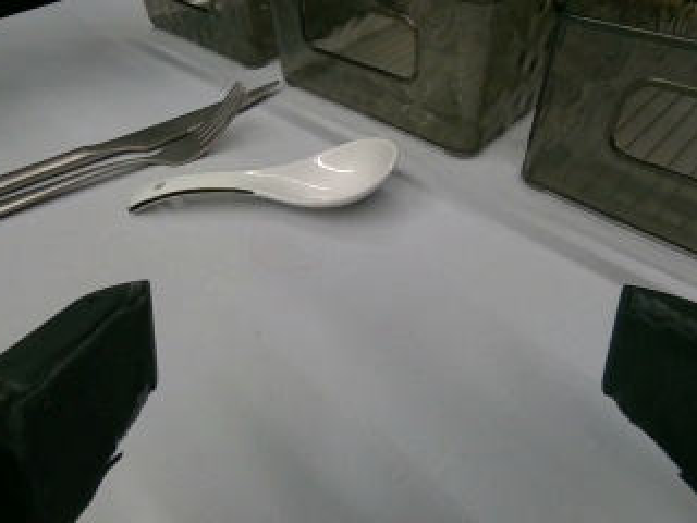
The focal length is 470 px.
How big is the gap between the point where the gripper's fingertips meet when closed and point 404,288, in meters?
0.076

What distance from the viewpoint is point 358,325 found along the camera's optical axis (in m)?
0.176

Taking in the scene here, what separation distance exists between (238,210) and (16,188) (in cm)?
12.8

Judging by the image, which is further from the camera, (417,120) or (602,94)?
(417,120)

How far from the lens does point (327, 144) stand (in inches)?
10.21

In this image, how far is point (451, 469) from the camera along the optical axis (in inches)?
5.49

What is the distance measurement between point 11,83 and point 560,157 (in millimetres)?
382

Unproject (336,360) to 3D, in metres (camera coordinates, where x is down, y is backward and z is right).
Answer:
(0.035, -0.167, -0.004)

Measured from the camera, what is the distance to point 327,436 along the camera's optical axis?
0.487 feet

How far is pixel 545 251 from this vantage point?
0.195m

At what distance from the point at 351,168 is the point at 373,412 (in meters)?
0.113

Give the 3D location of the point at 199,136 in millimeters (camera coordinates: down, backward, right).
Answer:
(-72, -267, -86)

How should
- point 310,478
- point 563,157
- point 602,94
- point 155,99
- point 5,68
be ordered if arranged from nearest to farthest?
point 310,478
point 602,94
point 563,157
point 155,99
point 5,68

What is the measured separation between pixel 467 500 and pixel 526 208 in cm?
12.9

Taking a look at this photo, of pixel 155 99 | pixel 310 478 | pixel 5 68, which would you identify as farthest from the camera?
pixel 5 68

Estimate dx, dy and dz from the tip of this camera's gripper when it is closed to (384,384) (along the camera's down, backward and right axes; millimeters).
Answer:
(33, -47, 8)

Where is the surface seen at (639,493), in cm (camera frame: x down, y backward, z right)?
(6.4, -13.2, 8.0)

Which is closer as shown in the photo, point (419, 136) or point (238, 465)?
point (238, 465)

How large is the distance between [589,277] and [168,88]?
0.284 m

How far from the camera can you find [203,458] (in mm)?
146

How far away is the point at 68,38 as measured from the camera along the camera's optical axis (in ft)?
1.311

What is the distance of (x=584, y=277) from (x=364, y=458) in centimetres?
10.9

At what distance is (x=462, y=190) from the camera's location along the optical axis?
224 mm

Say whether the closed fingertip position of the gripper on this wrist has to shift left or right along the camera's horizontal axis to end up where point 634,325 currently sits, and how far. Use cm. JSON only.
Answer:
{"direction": "right", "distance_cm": 4.1}

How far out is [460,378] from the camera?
0.159m

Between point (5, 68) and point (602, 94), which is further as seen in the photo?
point (5, 68)

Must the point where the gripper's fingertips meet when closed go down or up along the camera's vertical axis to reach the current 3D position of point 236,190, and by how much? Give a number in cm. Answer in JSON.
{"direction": "up", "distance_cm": 4.2}
